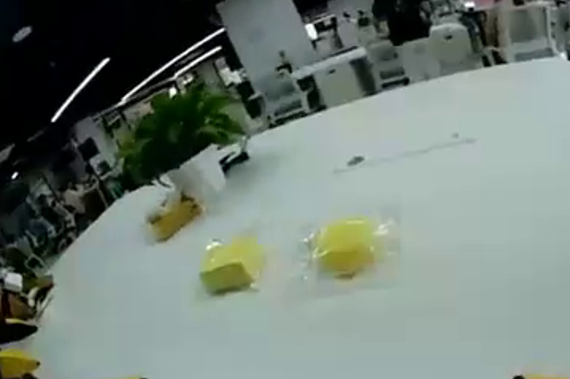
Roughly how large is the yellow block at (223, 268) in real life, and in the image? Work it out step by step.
True span ≈ 10.3 cm
Endpoints: (200, 276), (264, 255)
Apparent span = sqrt((264 - 200)^2 + (276 - 255)^2) = 67 px
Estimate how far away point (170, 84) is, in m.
4.925
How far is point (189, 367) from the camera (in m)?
0.380
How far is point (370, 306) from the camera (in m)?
0.355
